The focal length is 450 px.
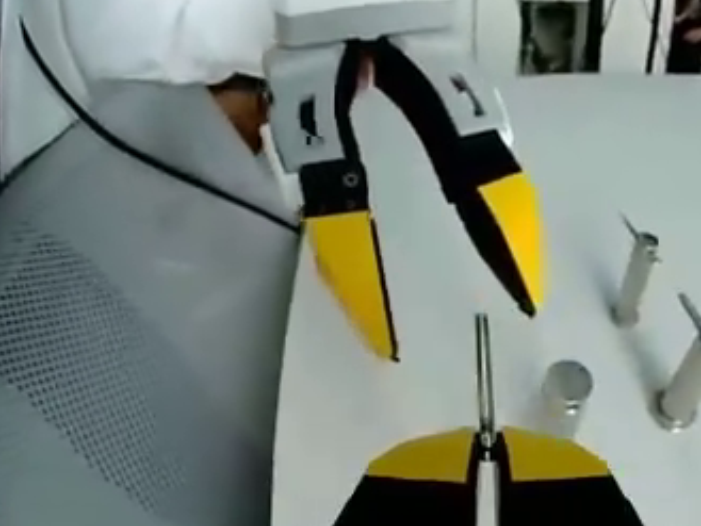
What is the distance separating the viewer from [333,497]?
20.0 cm

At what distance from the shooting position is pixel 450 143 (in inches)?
6.20

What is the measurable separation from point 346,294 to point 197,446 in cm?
15.6

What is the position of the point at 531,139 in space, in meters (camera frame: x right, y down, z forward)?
(0.177, -0.124, 0.413)

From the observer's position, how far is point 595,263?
0.274 m

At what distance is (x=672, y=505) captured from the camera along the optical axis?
0.486ft

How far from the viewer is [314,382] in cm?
25.4

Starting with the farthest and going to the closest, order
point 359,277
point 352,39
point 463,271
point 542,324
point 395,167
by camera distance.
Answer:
point 395,167 > point 463,271 > point 542,324 > point 352,39 > point 359,277

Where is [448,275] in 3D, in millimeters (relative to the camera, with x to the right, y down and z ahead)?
(65, 9, 296)

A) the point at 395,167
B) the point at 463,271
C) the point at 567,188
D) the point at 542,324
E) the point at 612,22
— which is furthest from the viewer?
the point at 612,22

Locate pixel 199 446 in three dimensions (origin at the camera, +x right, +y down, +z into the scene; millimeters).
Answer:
(-90, 102, 233)

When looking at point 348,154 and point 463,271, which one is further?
point 463,271

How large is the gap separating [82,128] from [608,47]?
2.160 m

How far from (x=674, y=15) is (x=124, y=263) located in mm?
2469

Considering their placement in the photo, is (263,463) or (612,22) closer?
(263,463)

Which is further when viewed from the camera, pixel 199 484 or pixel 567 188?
pixel 567 188

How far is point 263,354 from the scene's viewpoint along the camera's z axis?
299mm

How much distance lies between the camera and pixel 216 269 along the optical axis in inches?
11.94

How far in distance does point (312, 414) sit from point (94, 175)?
0.189 meters

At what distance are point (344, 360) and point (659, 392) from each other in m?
0.178

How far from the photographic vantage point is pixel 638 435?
0.180 m

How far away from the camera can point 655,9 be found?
134.0cm

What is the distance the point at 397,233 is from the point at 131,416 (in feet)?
0.745
